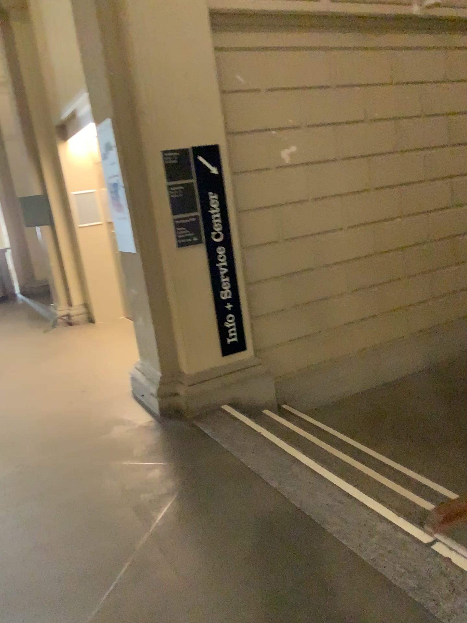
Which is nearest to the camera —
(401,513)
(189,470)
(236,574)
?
(236,574)

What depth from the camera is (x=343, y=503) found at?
2.39 metres

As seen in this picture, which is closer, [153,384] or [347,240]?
[153,384]

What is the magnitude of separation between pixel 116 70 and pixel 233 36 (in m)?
0.93

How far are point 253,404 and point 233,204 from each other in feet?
4.89

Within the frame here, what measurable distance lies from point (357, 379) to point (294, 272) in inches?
47.6

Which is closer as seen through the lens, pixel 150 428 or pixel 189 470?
pixel 189 470

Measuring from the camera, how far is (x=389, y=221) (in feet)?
15.3

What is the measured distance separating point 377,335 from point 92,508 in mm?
3045

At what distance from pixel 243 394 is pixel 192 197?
146cm

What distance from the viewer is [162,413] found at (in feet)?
12.2

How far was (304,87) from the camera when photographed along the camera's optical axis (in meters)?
4.03

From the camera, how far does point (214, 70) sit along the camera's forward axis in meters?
3.63

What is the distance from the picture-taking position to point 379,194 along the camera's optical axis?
4.57 metres

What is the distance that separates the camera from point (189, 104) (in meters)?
3.45

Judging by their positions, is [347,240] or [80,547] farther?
[347,240]

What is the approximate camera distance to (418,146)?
15.6 feet

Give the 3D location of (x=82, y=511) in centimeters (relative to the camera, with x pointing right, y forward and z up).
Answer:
(-77, 264, -106)

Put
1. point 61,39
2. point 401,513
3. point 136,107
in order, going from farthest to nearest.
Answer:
point 61,39 > point 136,107 > point 401,513

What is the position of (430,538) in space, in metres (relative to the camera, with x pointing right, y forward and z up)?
(0.80, 2.10, -0.95)

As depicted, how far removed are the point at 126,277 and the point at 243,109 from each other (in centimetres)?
151

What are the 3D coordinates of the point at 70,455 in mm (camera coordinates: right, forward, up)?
(-1026, 3275, -953)

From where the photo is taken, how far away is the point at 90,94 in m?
3.73
